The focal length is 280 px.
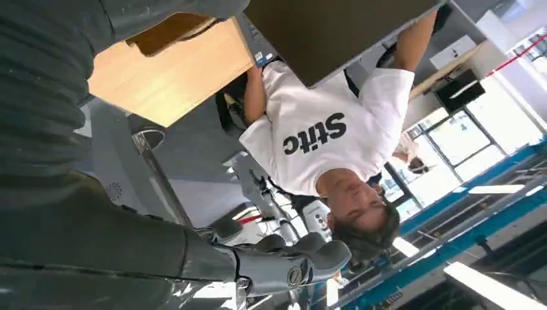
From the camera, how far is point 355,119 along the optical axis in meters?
0.829

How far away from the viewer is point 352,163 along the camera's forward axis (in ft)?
2.714

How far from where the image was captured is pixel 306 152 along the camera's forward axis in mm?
871

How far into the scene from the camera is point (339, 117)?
84.4cm

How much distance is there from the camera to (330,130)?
84.8 cm
